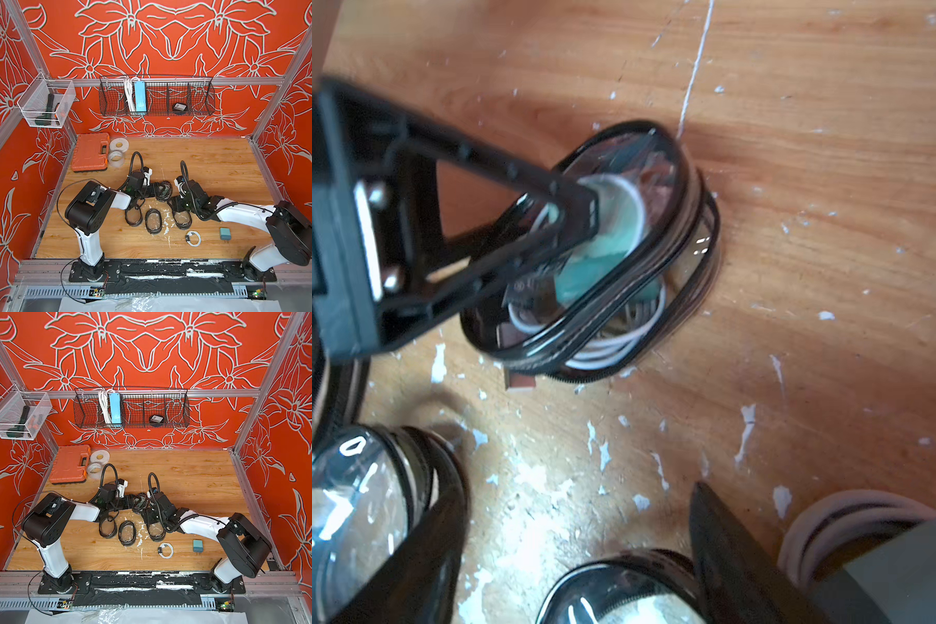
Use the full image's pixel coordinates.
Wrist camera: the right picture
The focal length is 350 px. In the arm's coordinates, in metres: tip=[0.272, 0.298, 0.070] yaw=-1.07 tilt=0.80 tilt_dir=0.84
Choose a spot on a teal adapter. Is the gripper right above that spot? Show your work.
Teal adapter: pixel (593, 258)
Spot straight below the gripper: (624, 472)
Gap right in the picture ~ -0.002 m
Gap up in the picture ~ 0.074 m
Picture right, in the arm's axes = (cos(yaw), sin(yaw)) = (cos(-1.07), sin(-1.07)) = (0.480, -0.877)
Picture up, in the arm's axes = (-sin(yaw), cos(yaw)) = (0.877, 0.480)
Move = gap right * picture right + gap up * picture up = -0.002 * (0.480, -0.877) + 0.074 * (0.877, 0.480) = (0.064, 0.037) m
Goal = tip + move = (0.272, 0.298) + (0.064, 0.037) = (0.336, 0.335) m
Length of the move = sqrt(0.064**2 + 0.037**2) = 0.074 m
Lined up (within 0.02 m)? 0.074 >= 0.02, so no
